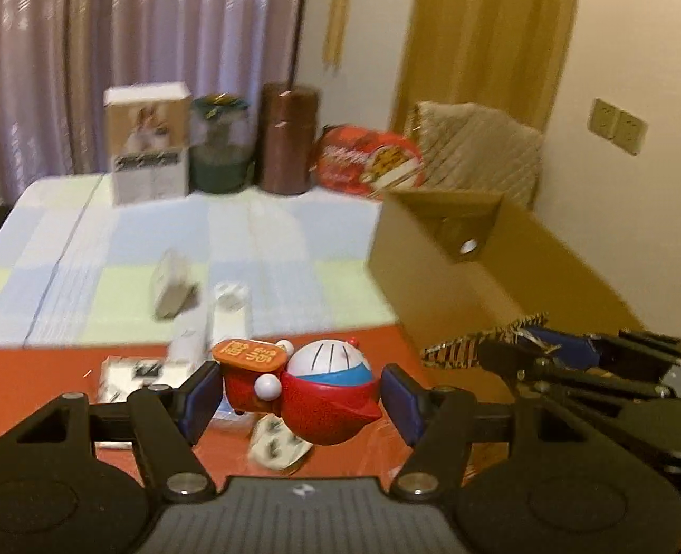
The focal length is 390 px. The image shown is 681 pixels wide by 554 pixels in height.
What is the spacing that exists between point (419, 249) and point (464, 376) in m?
0.145

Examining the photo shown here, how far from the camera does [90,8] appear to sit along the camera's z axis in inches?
36.40

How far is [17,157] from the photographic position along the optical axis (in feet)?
3.816

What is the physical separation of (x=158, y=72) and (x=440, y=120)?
1.086 m

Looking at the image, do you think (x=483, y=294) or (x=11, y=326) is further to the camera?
(x=483, y=294)

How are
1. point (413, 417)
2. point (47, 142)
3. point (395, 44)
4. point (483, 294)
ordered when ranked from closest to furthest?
point (413, 417) < point (483, 294) < point (395, 44) < point (47, 142)

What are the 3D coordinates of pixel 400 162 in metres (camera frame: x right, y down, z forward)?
(0.116, -0.215, 0.720)

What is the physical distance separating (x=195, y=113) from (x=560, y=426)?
2.149ft

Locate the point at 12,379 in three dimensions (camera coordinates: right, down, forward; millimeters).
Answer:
(-340, 110, 297)

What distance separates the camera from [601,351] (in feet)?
0.637

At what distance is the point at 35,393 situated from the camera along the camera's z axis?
0.970ft

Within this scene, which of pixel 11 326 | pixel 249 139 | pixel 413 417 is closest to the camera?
pixel 413 417

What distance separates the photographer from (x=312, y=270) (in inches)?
21.57

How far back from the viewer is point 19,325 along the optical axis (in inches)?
13.73

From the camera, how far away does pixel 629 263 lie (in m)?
0.780

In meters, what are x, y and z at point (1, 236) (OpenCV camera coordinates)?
(-0.537, -0.066, 0.456)

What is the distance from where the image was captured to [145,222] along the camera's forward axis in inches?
22.16

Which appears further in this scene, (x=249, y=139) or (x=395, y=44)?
(x=395, y=44)

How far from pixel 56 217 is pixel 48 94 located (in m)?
1.047

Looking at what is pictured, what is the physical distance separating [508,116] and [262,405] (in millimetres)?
951

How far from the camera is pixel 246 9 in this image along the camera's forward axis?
119.3 centimetres

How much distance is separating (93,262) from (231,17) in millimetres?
1169

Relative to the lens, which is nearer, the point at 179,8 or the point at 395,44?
the point at 395,44
